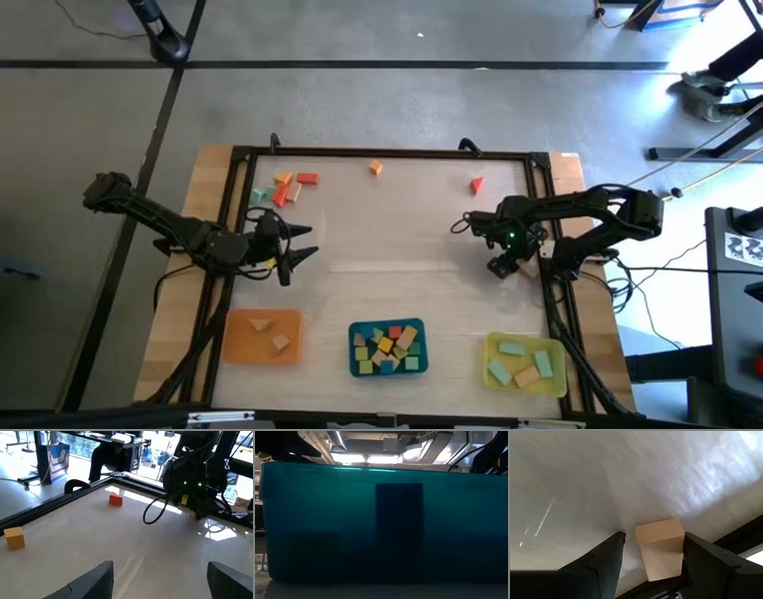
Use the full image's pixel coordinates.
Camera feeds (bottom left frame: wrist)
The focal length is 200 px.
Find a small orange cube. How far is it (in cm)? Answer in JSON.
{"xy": [14, 538], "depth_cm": 38.1}
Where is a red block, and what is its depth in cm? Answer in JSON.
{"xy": [115, 499], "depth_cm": 62.2}
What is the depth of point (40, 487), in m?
2.646
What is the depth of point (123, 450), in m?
2.304
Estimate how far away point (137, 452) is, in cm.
252.3
